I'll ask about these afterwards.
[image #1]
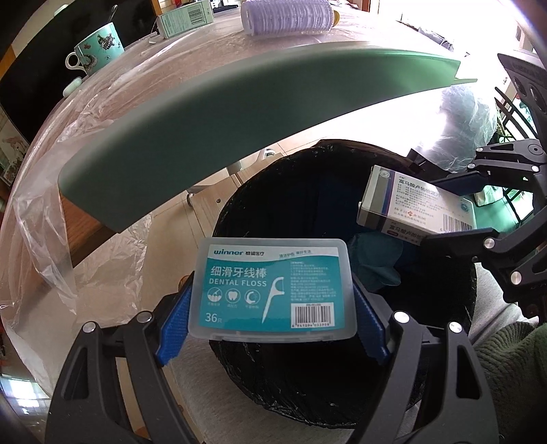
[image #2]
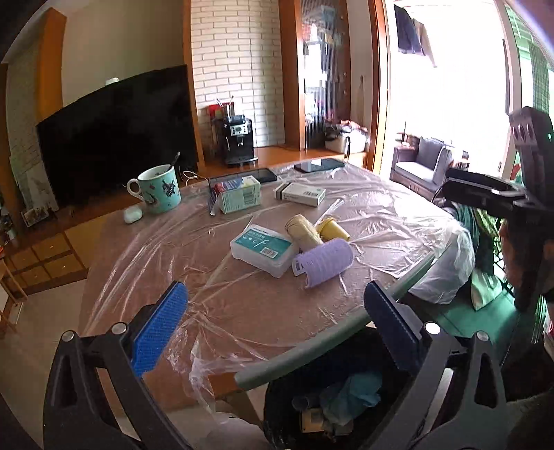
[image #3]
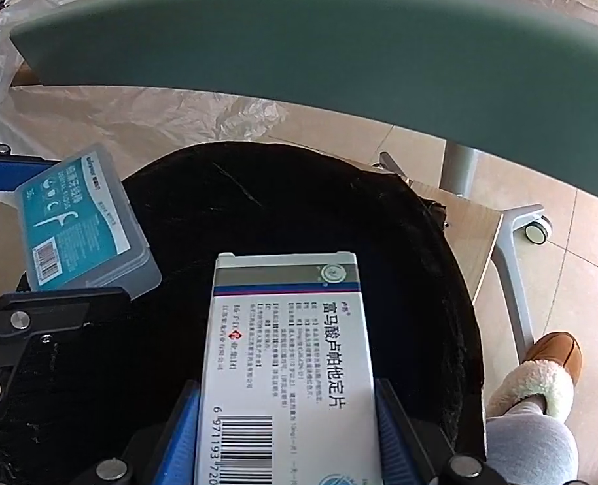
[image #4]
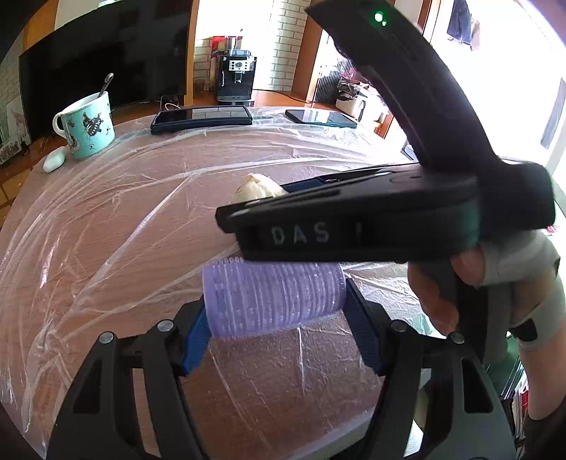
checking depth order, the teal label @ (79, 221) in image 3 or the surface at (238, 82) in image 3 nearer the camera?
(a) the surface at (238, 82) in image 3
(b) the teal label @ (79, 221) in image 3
(a) the surface at (238, 82) in image 3
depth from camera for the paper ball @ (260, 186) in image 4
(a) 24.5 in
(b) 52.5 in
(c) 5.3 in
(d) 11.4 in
(c) 5.3 in
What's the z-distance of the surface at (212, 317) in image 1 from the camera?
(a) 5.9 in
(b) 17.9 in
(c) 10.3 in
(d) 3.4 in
(d) 3.4 in
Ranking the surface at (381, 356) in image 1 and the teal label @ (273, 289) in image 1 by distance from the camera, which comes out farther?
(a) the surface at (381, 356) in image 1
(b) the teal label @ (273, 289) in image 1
(b) the teal label @ (273, 289) in image 1
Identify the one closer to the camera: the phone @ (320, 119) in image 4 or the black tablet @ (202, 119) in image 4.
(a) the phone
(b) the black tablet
(b) the black tablet
